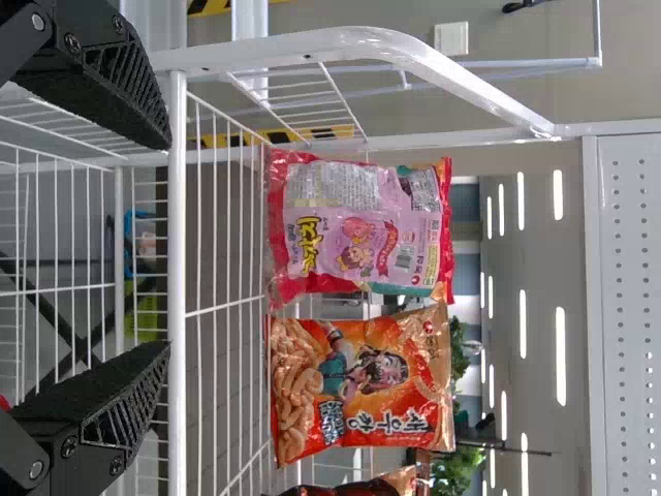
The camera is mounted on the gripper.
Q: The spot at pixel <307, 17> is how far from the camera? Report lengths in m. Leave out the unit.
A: 1.6
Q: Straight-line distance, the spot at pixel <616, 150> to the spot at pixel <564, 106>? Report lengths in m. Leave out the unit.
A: 1.1
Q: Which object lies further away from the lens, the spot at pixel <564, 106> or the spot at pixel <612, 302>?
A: spot at pixel <564, 106>
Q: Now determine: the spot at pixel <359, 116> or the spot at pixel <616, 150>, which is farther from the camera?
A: spot at pixel <359, 116>
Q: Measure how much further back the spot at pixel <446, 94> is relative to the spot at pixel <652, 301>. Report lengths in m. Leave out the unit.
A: 1.0
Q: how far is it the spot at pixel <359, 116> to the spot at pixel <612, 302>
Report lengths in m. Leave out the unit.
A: 1.2
